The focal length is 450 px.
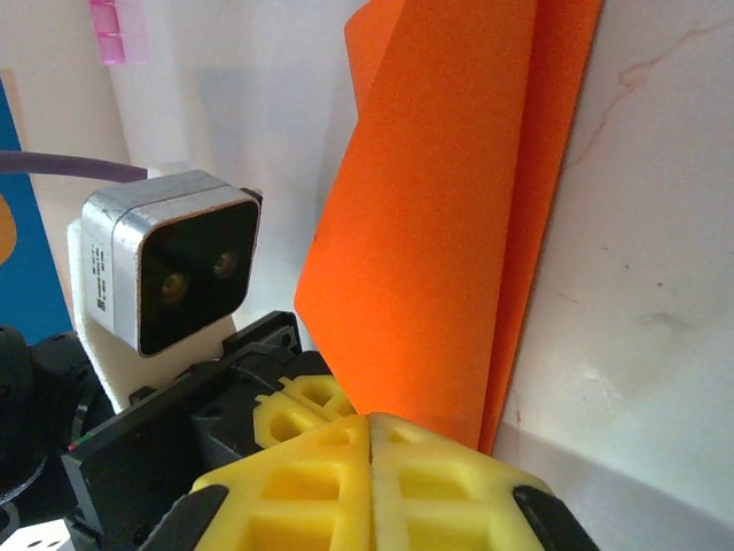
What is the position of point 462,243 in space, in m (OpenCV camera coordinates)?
(0.021, -0.007, 0.098)

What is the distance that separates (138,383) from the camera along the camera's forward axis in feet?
0.47

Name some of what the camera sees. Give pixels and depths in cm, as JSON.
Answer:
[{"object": "paper", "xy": [447, 230], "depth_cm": 9.8}]

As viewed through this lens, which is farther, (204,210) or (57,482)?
(57,482)

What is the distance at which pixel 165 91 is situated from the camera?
35.5cm

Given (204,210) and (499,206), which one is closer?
(499,206)

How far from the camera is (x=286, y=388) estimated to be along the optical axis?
5.52 inches

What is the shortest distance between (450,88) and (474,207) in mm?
24

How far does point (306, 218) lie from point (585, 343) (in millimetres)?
123

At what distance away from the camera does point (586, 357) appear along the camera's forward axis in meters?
0.09

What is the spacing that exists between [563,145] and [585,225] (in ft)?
0.05

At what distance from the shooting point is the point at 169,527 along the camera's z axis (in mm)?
55

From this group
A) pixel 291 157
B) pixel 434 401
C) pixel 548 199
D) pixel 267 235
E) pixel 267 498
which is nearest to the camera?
pixel 267 498

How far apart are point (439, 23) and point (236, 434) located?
11.1cm

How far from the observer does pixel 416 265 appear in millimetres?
104

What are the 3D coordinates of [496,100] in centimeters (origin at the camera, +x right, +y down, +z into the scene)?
(2.5, -3.4, 8.7)

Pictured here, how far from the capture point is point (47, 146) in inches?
24.38

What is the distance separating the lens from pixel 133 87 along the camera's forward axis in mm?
490
